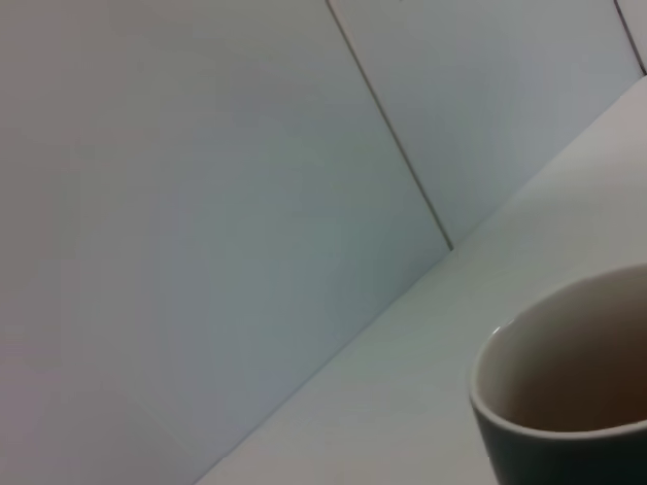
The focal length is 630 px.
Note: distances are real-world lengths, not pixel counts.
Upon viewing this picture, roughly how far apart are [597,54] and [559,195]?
0.271 meters

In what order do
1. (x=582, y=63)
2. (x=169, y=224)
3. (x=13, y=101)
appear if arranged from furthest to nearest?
(x=582, y=63), (x=169, y=224), (x=13, y=101)

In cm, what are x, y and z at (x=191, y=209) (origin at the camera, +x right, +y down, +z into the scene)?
(-9.0, -2.3, 42.9)

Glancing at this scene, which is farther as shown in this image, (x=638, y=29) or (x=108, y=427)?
(x=638, y=29)

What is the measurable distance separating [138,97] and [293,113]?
120 millimetres

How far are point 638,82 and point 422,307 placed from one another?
48.5 cm

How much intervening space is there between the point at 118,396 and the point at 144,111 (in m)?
0.185

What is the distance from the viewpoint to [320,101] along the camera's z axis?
1.638ft

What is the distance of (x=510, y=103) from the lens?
2.077 feet

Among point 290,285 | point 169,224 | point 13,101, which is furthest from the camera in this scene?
point 290,285

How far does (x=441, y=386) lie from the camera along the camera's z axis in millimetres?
367

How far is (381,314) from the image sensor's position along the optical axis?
51.2 centimetres

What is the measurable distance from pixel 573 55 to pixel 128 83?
0.510 m

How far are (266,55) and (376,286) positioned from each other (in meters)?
0.201

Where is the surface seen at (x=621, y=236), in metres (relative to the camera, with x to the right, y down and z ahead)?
(0.199, -0.004, 0.425)

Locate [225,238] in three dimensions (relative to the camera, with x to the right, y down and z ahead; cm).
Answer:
(-6.9, -0.3, 44.1)

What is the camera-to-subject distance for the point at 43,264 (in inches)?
14.63

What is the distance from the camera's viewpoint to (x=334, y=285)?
0.489 m

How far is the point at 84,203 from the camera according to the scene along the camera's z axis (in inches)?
15.30

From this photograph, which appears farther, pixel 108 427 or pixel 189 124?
pixel 189 124

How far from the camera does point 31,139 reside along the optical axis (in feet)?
1.229

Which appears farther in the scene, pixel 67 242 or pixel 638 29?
pixel 638 29

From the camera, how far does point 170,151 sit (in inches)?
16.71
